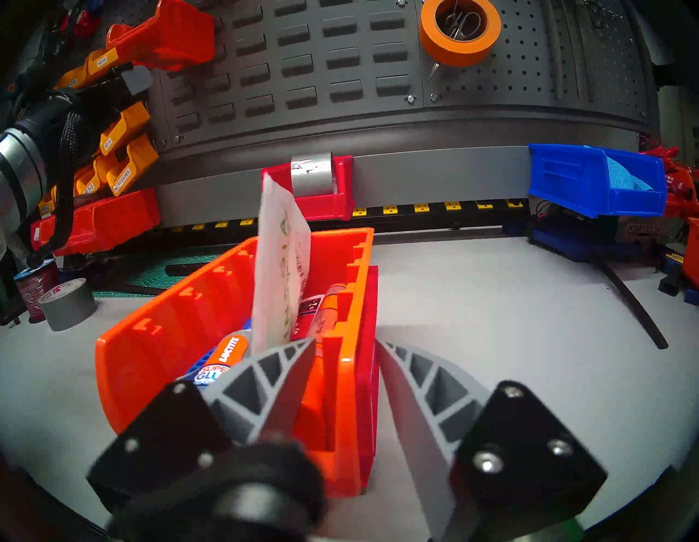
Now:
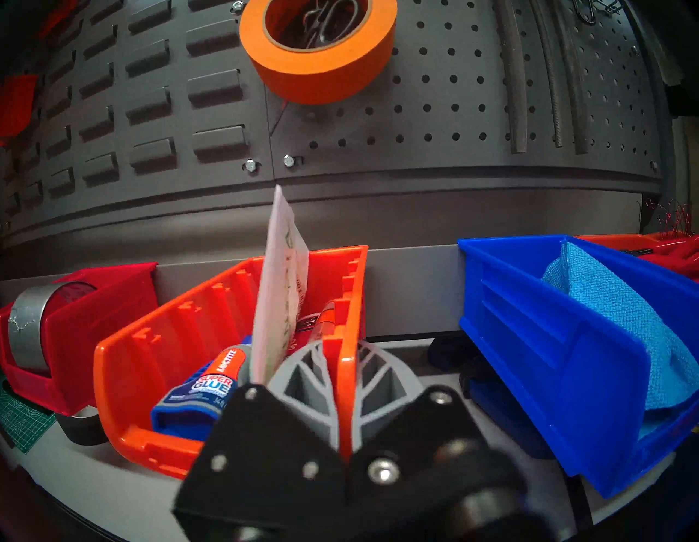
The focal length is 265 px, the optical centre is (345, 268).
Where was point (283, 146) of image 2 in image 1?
[430, 88]
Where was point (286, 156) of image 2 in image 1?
[432, 94]
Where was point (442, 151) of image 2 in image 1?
[517, 96]
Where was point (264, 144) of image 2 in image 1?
[419, 86]
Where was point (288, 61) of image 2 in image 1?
[449, 45]
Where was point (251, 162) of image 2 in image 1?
[411, 97]
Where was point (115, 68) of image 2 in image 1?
[311, 28]
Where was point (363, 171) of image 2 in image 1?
[475, 104]
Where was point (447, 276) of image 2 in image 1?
[522, 163]
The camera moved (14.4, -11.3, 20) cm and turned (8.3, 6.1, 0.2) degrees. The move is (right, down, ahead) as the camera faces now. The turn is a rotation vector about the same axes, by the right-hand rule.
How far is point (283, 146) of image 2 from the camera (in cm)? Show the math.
Same point in image 1: (430, 88)
Lens distortion: too large to triangulate
Estimated depth ≈ 23.1 cm
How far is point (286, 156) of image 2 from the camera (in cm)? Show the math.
Same point in image 1: (432, 94)
Lens distortion: too large to triangulate
Estimated depth ≈ 23.2 cm
